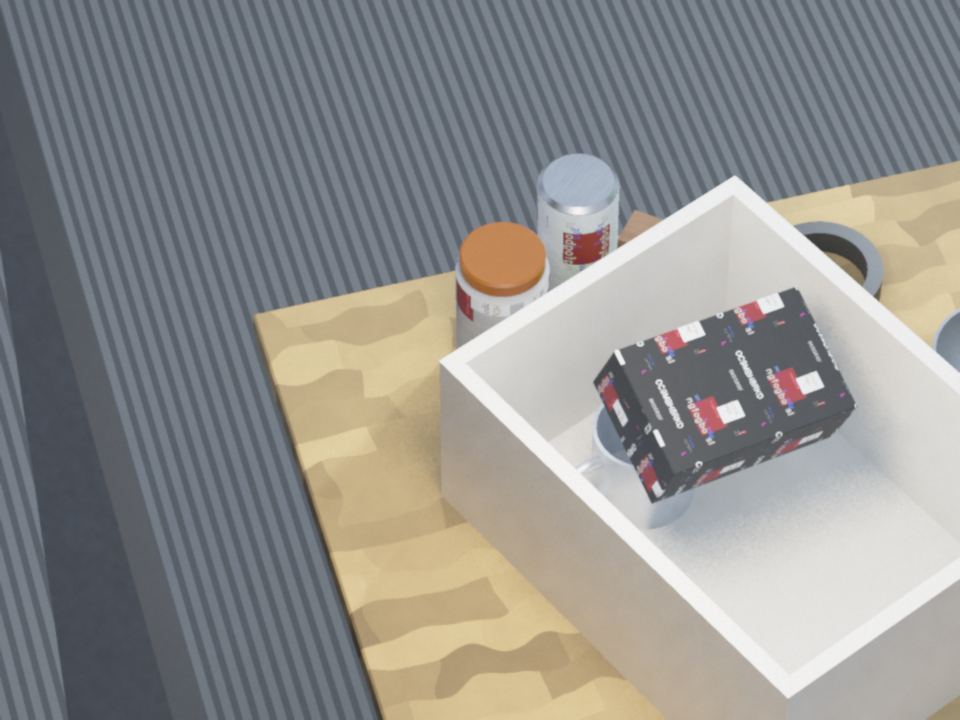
The depth at the can at pixel (576, 214) is 3.26 metres.
The distance of the can at pixel (576, 214) from the box at pixel (724, 394) is about 0.26 metres.
The spot at pixel (641, 116) and the spot at pixel (736, 617) sit about 1.36 metres from each other.
The camera sees the spot at pixel (212, 489) at a depth of 4.10 metres.
Of the box at pixel (724, 394) and the spot at pixel (641, 116), the lower depth value goes to the box at pixel (724, 394).
